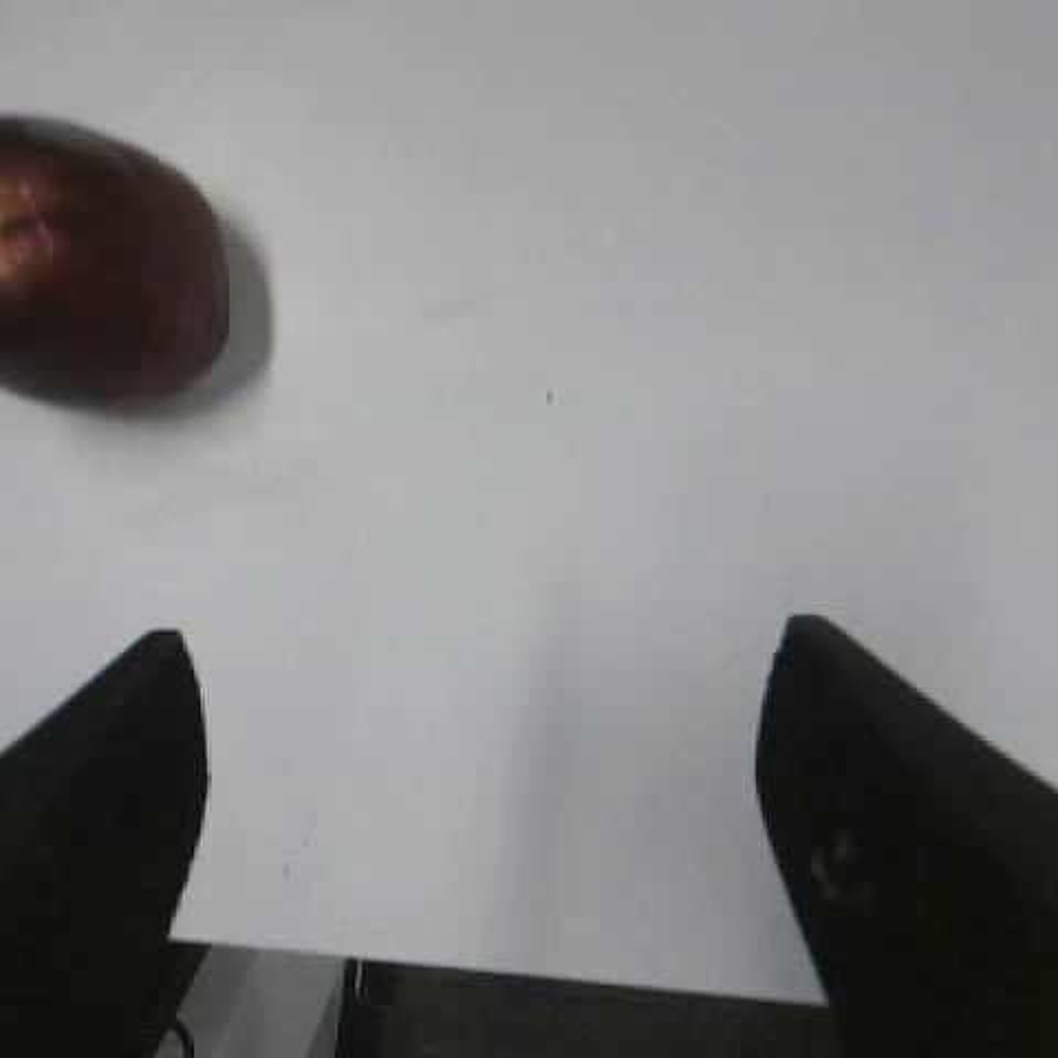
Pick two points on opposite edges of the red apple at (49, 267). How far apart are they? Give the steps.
True span ≈ 6.5 cm
Endpoints: (10, 387), (94, 134)
Span in pixels = sqrt((94 - 10)^2 + (387 - 134)^2) = 267 px
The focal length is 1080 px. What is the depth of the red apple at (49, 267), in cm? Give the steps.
Distance from the camera = focal length * true span / span in pixels = 1080 * 6.5 / 267 = 26.3 cm
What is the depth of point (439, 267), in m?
0.31
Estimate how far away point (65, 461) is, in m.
0.31
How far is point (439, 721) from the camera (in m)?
0.31
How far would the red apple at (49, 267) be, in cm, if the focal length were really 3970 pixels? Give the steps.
Distance from the camera = focal length * true span / span in pixels = 3970 * 6.5 / 267 = 96.6 cm
